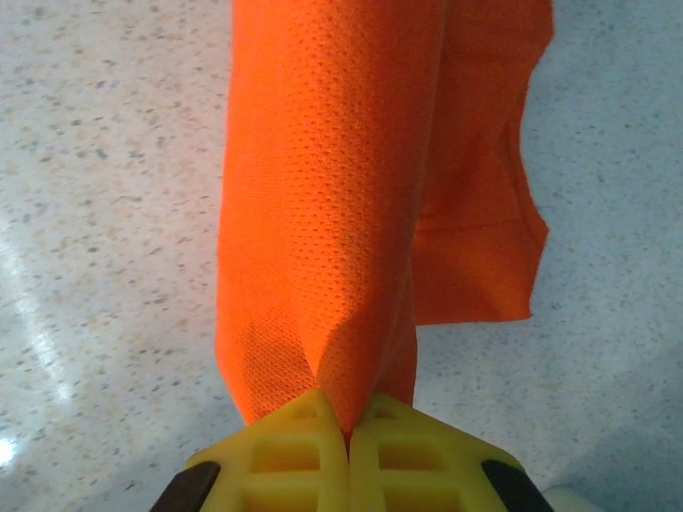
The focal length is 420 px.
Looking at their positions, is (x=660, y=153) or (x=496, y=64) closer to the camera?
(x=496, y=64)

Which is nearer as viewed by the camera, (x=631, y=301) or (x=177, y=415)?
(x=177, y=415)

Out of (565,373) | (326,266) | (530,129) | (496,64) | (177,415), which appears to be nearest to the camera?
(326,266)

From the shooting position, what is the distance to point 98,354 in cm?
21.4

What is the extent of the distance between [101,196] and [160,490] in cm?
16.2

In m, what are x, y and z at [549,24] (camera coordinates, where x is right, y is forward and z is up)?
(0.134, 0.270, 0.154)

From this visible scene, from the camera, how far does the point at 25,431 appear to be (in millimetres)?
206

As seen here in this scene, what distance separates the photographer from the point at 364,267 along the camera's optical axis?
79 mm

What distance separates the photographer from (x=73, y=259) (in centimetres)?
20.6

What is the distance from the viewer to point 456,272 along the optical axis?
0.866 ft

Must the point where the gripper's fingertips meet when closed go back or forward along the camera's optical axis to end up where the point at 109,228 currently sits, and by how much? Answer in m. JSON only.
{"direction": "forward", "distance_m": 0.117}

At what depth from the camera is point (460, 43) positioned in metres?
0.240

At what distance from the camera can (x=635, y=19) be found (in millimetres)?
307

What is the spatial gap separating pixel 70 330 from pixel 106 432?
5.8cm

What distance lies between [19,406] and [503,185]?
0.963 feet

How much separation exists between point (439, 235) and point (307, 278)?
18.9cm

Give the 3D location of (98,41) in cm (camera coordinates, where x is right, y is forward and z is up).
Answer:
(-11.9, 20.2, 10.7)

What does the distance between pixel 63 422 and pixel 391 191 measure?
0.223 metres

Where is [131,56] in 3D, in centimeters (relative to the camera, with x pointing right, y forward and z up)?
(-10.6, 20.7, 10.2)

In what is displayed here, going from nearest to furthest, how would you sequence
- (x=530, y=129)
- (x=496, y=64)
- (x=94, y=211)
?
(x=94, y=211)
(x=496, y=64)
(x=530, y=129)

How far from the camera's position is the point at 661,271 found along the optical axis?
339mm

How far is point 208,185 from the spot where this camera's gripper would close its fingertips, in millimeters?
168

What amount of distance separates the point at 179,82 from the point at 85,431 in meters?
0.188

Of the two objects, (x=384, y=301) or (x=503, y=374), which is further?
(x=503, y=374)

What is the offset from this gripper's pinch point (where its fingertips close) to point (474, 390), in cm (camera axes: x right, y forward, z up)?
(9.0, 19.7, -5.7)

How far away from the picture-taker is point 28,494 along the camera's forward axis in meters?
0.209

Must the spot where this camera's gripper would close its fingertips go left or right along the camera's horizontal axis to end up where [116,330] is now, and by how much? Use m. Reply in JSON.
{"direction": "left", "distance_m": 0.119}
